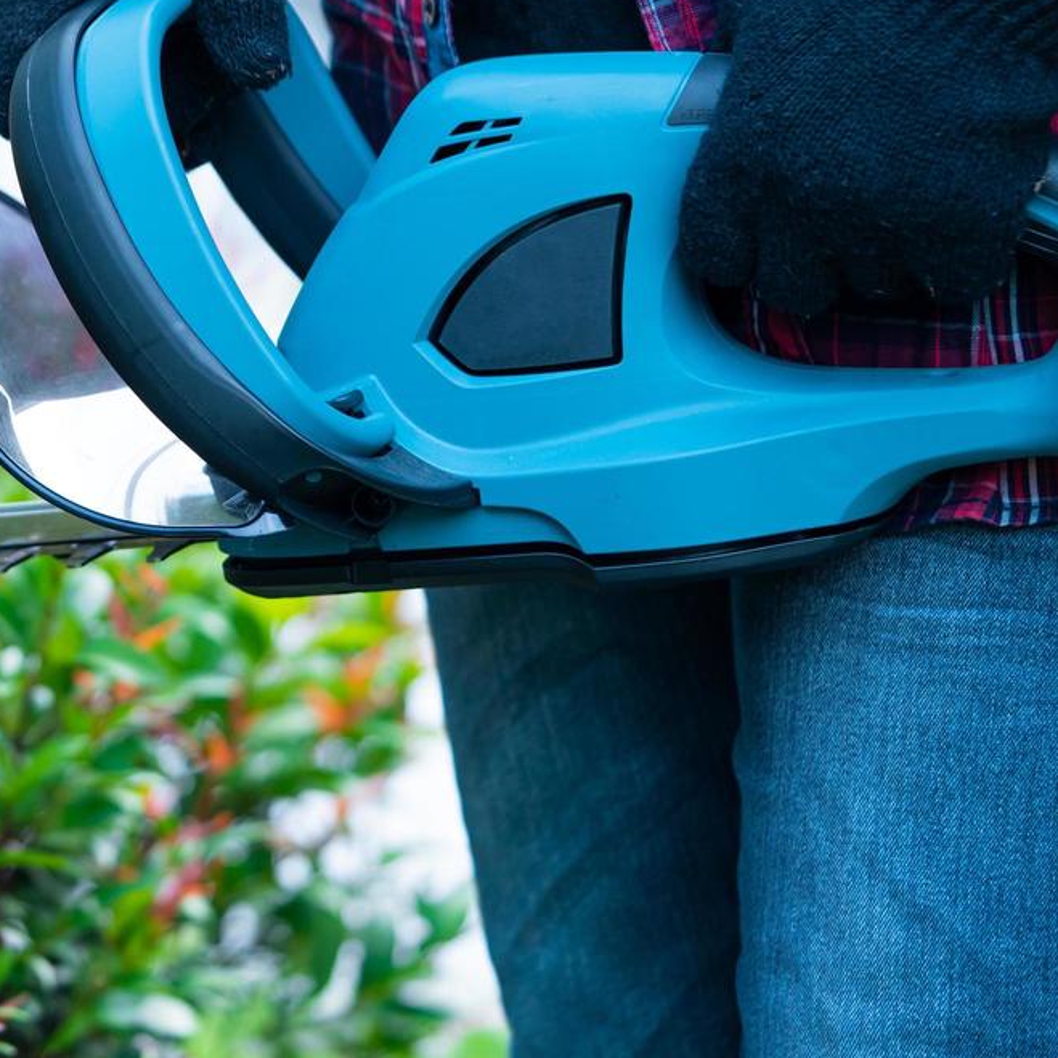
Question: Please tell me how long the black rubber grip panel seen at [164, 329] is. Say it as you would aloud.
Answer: Seventeen centimetres

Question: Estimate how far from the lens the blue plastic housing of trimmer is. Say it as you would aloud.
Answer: One hundred four centimetres

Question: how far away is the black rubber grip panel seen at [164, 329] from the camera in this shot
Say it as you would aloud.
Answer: One hundred centimetres

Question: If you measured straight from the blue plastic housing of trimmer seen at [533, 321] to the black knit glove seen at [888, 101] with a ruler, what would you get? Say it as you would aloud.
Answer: Fourteen centimetres

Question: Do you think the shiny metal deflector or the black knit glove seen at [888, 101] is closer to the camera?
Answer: The black knit glove

